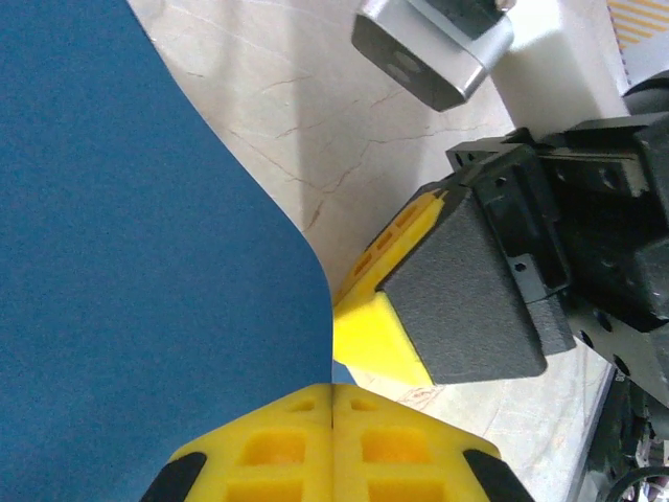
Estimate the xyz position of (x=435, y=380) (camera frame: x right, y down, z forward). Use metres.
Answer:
(0.032, 0.038, 0.123)

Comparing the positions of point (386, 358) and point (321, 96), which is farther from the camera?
point (321, 96)

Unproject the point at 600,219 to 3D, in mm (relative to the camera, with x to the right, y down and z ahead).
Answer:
(69, -8, 103)

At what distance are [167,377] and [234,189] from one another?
6.0 centimetres

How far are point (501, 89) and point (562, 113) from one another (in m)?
0.028

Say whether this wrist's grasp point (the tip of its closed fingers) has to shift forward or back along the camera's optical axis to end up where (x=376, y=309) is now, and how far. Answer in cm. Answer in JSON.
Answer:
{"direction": "forward", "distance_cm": 2.5}

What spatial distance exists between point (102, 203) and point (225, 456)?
0.078 metres

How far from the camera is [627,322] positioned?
9.8 cm

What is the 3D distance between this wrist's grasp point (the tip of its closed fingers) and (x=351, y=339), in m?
0.042

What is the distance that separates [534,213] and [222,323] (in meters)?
0.098

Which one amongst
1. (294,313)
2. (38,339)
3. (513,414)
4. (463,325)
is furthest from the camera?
(513,414)

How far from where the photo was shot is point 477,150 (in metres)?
0.141

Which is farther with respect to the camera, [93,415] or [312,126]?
[312,126]

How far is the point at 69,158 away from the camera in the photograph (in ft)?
0.344

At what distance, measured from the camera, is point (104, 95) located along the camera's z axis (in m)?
0.111

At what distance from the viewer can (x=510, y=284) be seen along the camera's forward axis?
0.380 feet

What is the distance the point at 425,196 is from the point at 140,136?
0.302ft

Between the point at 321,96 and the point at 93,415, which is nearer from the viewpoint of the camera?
the point at 93,415

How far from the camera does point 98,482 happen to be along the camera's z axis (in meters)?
0.103

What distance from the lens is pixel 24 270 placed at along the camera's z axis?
9.7 cm

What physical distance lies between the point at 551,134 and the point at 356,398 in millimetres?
101

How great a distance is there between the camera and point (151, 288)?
0.376 ft

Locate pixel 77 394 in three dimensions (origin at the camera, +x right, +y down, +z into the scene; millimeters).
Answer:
(-63, 36, 101)

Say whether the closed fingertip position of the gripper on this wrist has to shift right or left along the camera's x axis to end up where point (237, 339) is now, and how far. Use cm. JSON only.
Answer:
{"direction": "left", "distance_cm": 3.0}

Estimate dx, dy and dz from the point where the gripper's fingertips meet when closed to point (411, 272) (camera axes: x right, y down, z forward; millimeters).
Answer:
(22, -30, 22)

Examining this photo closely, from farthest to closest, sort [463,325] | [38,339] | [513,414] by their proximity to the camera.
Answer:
[513,414] → [463,325] → [38,339]

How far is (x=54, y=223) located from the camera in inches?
4.00
